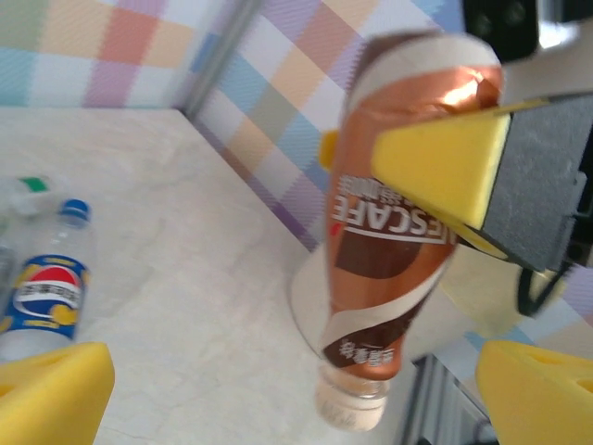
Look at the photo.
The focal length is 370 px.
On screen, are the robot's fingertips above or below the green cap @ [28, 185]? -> The robot's fingertips appear below the green cap @ [28, 185] in the image.
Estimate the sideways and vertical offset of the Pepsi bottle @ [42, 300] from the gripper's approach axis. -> Move 20.6 cm left and 11.6 cm down.
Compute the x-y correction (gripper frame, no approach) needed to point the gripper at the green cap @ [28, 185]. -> You'd move 27.5 cm left and 5.7 cm down.
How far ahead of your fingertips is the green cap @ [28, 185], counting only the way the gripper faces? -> 28.9 cm more.
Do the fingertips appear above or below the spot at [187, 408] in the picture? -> The fingertips appear above the spot at [187, 408] in the picture.
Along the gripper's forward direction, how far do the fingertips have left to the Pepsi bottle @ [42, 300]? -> 17.2 cm along the approach axis.
